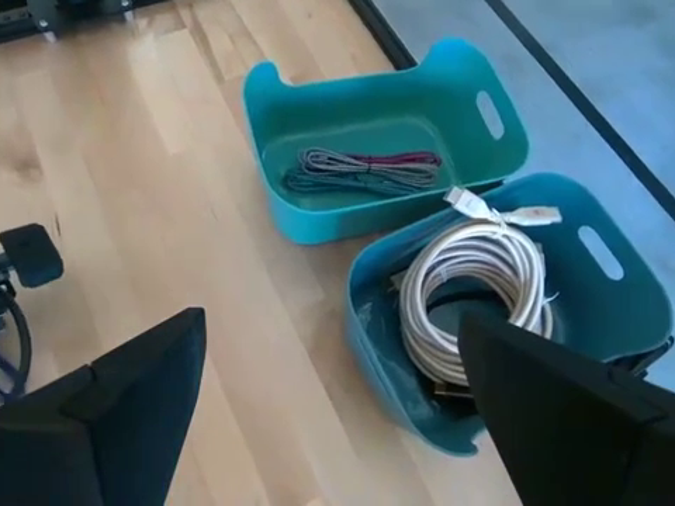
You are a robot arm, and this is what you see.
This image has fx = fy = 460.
I want to know how far the point at <76, 49> is from the point at <47, 212>. Answer in cm. Just the number. -> 24.0
I want to know how far the point at <256, 280> is from the point at <394, 485>. Answer in cm. Just the number. -> 24.7
I want to know how far the point at <343, 20> is from the point at <18, 395>. Answer in cm. Just the number. -> 62.4
Estimate depth: the point at <394, 485>. Answer in cm. Just the number. -> 44.6
how far behind the point at <387, 229>, depth-wise, is the point at <343, 20>, in cm? Just the number. -> 15.6
How far away from the viewer does the point at <18, 395> sit, in cm? Just the number. -> 40.6
